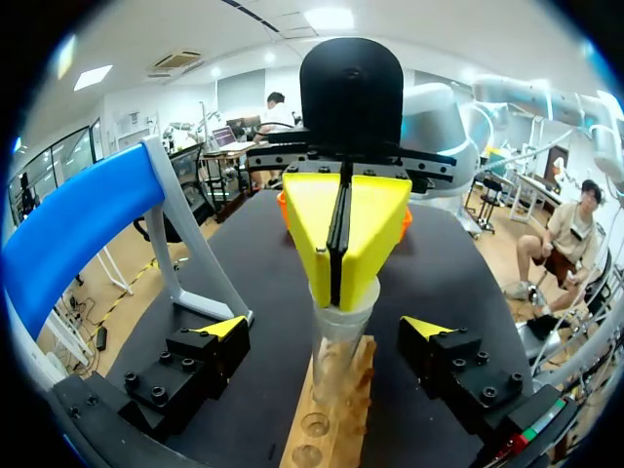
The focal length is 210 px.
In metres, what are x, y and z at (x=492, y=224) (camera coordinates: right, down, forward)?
(2.449, -0.271, 2.216)

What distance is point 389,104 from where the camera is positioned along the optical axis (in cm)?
10.3

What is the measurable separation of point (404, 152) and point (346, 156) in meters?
0.04

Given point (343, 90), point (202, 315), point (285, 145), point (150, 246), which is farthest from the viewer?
point (150, 246)

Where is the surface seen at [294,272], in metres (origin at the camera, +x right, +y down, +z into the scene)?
(-0.049, 0.053, 0.374)

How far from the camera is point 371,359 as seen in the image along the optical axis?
0.742 ft

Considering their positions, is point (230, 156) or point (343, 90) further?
point (230, 156)

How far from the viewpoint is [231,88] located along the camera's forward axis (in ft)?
13.81

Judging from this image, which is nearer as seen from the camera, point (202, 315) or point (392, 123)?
point (392, 123)

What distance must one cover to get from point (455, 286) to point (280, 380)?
351 mm

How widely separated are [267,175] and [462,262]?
2937 millimetres

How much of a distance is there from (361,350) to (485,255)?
7.097ft

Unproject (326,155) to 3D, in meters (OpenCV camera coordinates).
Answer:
(0.003, -0.056, 0.122)

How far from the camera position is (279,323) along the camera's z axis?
11.24 inches

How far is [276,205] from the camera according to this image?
0.60 metres

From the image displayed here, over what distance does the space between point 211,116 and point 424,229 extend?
328.7 centimetres

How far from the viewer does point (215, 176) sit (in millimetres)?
2189

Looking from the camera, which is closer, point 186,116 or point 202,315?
point 202,315

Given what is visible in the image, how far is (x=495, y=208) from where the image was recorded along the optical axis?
278.8 cm

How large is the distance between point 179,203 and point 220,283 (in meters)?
0.11

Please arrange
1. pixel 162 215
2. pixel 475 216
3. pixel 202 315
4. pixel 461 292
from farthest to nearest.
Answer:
1. pixel 475 216
2. pixel 461 292
3. pixel 202 315
4. pixel 162 215

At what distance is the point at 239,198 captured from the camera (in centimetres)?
239.7

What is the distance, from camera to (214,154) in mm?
1614
